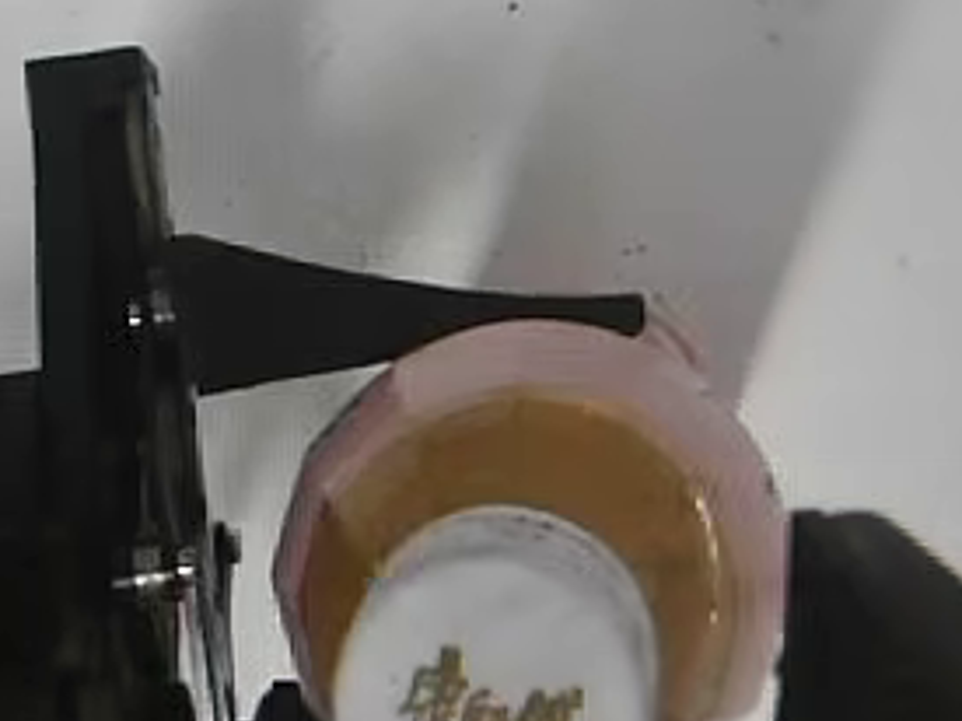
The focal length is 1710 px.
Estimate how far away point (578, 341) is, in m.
0.215
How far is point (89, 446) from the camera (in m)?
0.244
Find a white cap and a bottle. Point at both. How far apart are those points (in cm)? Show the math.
White cap: at (494, 670), depth ≈ 15.3 cm
Bottle: at (533, 537), depth ≈ 16.1 cm
Offset across the image ≈ 1.1 cm
Depth offset = 16.1 - 15.3 = 0.8 cm
Total distance = √(offset across the image² + depth offset²) = √(1.1² + 0.8²) = 1.4 cm
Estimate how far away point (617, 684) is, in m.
0.152
